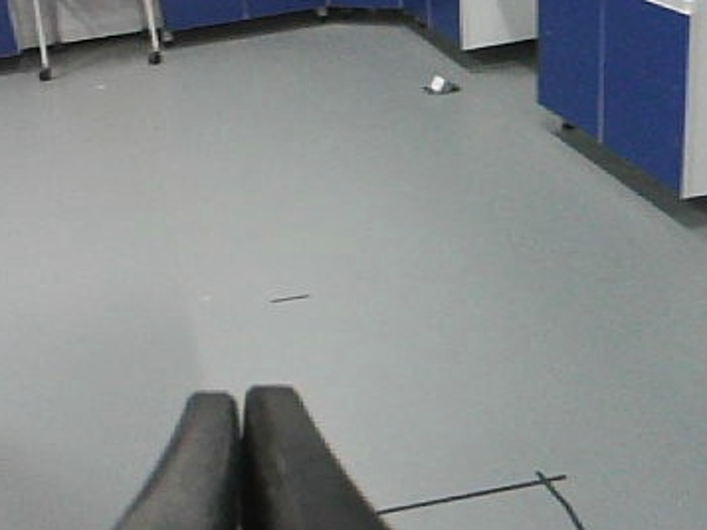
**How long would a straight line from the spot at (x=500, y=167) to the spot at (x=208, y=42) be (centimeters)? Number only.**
213

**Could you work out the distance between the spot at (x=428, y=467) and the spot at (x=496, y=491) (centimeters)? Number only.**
12

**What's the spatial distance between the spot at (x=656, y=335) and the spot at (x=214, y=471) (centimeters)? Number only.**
202

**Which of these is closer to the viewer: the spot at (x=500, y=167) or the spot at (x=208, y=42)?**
spot at (x=500, y=167)

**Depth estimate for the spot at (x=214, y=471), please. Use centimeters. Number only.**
9

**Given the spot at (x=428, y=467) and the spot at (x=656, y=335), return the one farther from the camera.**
spot at (x=656, y=335)

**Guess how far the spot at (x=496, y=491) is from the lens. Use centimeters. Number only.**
162

